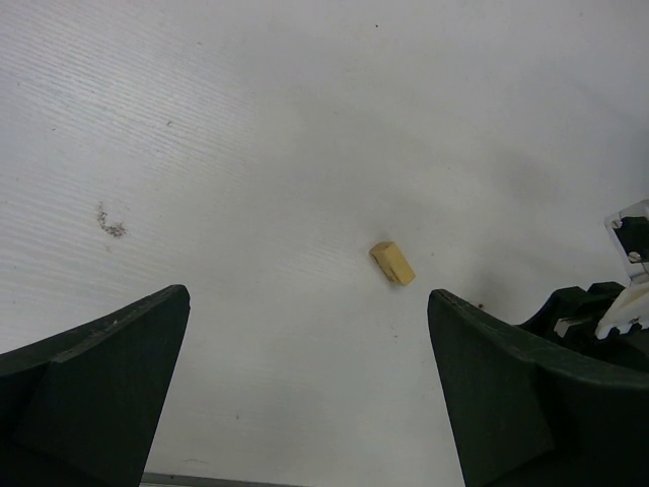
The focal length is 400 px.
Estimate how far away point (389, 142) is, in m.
0.306
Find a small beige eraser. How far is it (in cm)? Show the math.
Location: (386, 253)
Opposite edges: (379, 243), (407, 283)
Size in the image = sqrt((407 - 379)^2 + (283 - 243)^2) = 49 px
Physical size ≈ 3.6 cm
Depth = focal length * physical size / size in the image = 400 * 3.6 / 49 = 29.4 cm
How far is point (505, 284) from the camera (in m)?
0.354
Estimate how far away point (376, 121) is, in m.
0.302
